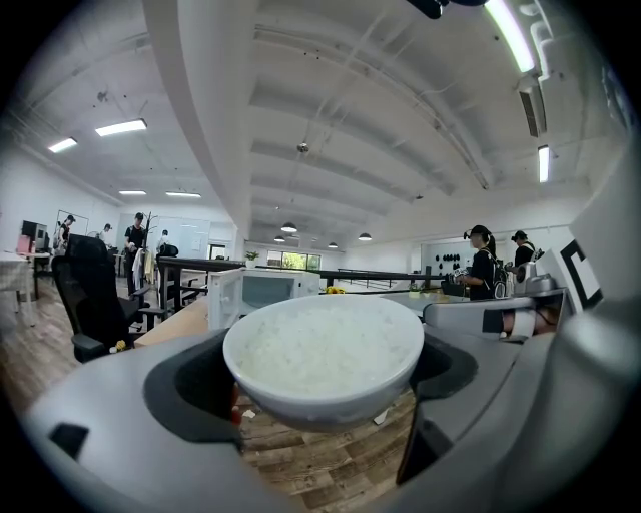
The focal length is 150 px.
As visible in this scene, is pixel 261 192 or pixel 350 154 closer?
pixel 350 154

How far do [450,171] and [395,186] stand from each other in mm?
1766

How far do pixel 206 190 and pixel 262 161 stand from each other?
213.0 centimetres

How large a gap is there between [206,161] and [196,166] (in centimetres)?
276.0

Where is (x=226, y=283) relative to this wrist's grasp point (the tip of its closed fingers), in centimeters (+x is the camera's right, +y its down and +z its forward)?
(-32.2, 3.4, 34.2)

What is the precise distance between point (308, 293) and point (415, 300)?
4.215 ft

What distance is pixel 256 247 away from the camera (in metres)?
6.120

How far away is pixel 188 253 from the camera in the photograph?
4.114 metres

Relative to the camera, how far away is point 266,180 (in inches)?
175.67

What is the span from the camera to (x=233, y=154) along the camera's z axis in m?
2.058

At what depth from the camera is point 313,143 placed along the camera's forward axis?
2.932 meters

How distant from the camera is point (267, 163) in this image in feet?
11.984

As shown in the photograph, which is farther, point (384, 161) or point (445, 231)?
point (445, 231)

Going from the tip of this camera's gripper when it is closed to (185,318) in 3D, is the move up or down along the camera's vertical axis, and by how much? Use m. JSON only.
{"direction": "down", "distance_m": 0.245}

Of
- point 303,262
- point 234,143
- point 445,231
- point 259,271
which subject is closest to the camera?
point 259,271

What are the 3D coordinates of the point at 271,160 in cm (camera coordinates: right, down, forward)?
(-131.5, -257.8, 354.2)

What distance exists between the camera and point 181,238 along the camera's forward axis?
3.996 metres

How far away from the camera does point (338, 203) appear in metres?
5.630

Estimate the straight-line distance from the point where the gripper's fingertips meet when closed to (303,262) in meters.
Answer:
6.399

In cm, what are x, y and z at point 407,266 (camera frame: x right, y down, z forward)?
(374.3, 39.6, 605.5)

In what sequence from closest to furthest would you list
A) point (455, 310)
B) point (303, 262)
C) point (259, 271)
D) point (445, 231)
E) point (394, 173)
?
point (455, 310) → point (259, 271) → point (394, 173) → point (445, 231) → point (303, 262)

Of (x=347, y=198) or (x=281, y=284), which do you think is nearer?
(x=281, y=284)

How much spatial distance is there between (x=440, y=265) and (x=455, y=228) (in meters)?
2.079

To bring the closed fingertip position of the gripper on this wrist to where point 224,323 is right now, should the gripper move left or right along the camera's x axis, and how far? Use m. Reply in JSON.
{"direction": "left", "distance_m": 0.332}

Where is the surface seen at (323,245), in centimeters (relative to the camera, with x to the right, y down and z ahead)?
(8.3, -48.4, 661.3)

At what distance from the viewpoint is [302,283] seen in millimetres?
837

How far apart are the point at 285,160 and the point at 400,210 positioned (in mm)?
4741
